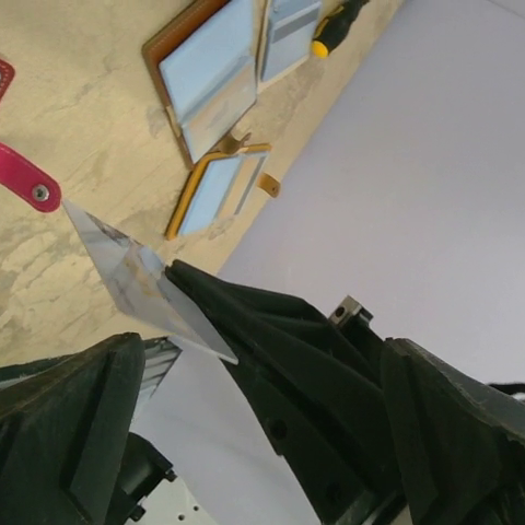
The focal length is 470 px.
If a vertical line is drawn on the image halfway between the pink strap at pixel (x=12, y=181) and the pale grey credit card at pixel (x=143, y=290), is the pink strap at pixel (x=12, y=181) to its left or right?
left
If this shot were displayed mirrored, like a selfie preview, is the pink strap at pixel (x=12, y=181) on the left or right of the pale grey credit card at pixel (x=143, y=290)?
right
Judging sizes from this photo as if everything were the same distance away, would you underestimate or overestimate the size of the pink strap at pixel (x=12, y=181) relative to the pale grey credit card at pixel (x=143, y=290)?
underestimate
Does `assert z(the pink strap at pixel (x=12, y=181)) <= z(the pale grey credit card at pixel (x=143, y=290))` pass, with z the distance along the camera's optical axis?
no
